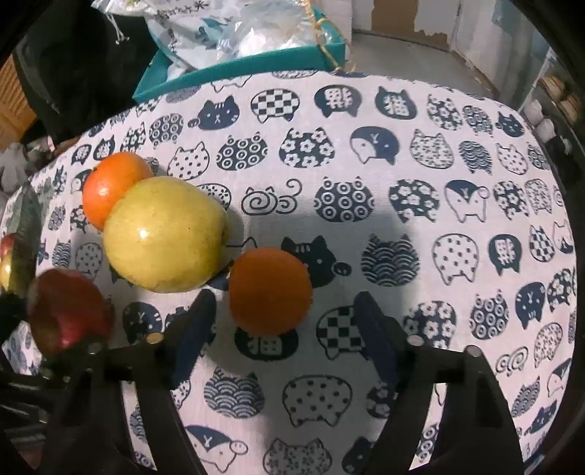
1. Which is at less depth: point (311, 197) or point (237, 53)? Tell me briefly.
point (311, 197)
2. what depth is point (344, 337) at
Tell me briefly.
Approximately 12.1 cm.
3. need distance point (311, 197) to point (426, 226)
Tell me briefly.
Roughly 8.3 cm.
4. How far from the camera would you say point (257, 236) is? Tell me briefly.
Depth: 14.8 cm.
